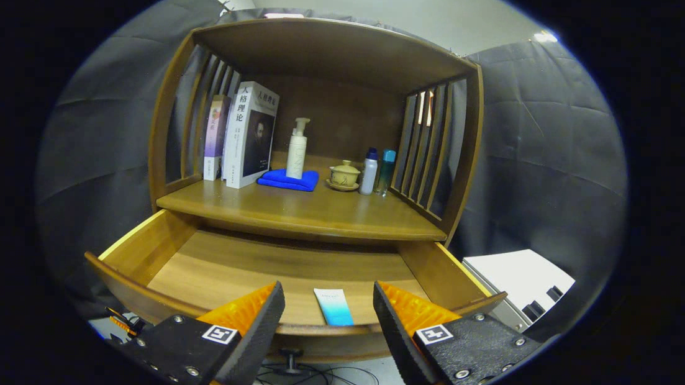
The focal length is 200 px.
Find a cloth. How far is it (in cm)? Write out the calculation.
Pixel: (274, 177)
Opposite edges: (260, 178), (317, 181)
Apparent span = √((317 - 260)² + (181 - 178)²) = 57 px
Physical span ≈ 14.6 cm
Distance from the camera = focal length × physical span / apparent span = 200 × 14.6 / 57 = 51.2 cm
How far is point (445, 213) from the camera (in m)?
0.34
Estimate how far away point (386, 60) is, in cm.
32.8
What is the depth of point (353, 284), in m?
0.32
